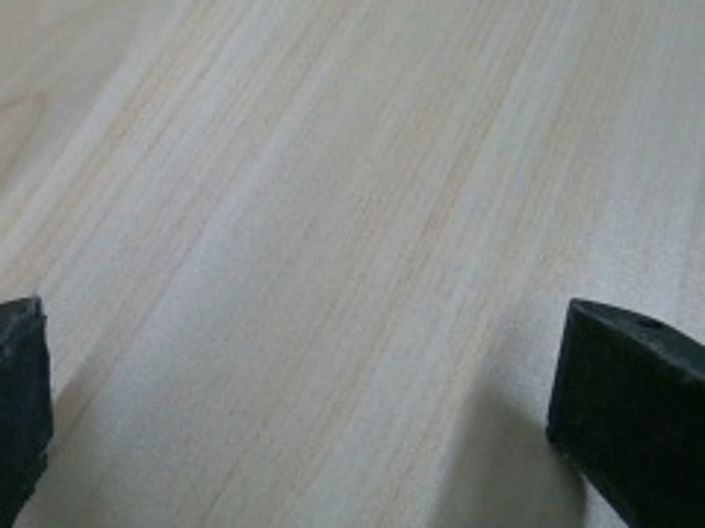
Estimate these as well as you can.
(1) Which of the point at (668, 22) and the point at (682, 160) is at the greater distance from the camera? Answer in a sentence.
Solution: The more distant is the point at (668, 22).
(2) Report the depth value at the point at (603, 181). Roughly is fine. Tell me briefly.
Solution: Approximately 14 centimetres.
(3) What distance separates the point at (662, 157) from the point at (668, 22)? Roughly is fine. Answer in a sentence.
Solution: My estimate is 4 centimetres.
